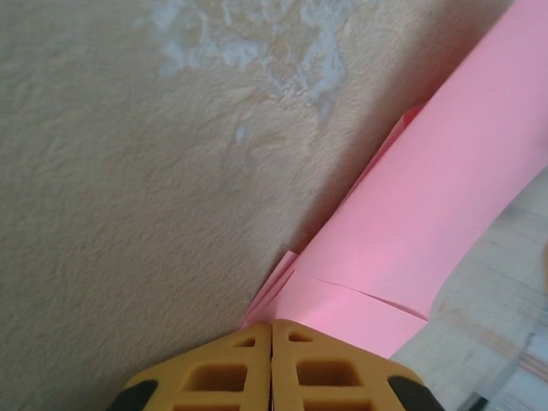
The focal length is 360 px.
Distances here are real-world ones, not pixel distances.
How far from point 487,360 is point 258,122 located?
0.423 m

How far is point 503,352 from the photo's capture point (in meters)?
0.427

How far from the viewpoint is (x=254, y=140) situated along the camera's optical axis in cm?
6.8

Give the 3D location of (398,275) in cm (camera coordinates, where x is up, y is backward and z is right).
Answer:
(-2.4, -12.5, 4.3)

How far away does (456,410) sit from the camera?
36.6cm

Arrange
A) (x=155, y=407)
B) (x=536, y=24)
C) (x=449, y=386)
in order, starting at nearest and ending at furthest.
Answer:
(x=155, y=407) → (x=536, y=24) → (x=449, y=386)

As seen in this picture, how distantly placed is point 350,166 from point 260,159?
0.097 feet

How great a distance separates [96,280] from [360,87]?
67 mm

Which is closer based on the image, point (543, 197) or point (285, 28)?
point (285, 28)

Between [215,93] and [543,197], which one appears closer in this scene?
[215,93]

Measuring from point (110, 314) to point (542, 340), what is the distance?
72.8 cm

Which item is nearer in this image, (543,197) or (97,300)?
(97,300)

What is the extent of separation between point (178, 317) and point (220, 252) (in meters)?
0.016

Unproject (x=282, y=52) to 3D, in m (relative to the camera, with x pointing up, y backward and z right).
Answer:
(0.027, -0.064, 0.001)

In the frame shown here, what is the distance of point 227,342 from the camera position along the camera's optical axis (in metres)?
0.078

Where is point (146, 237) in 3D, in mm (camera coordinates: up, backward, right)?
(-5, -60, -22)

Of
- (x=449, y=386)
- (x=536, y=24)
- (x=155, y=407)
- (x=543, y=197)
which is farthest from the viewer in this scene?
(x=449, y=386)

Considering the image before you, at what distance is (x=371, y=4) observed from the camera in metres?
0.074

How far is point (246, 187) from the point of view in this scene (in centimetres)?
7.1

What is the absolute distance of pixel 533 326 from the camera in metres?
0.552

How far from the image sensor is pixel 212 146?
62 mm

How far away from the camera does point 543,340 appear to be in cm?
58.4

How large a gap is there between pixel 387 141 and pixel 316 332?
5.2 cm
